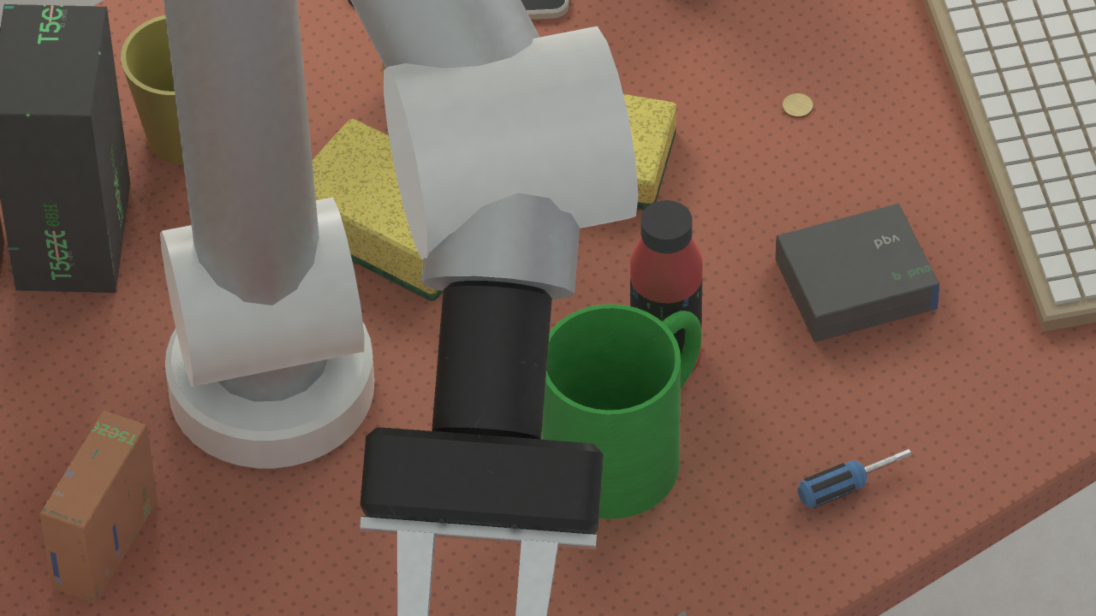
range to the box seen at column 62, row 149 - 9 feet
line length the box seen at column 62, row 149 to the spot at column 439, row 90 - 2 feet
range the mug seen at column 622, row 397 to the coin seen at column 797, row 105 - 1 foot
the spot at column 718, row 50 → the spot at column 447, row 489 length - 3 feet
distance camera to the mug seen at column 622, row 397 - 9 feet
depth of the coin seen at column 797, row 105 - 10 feet
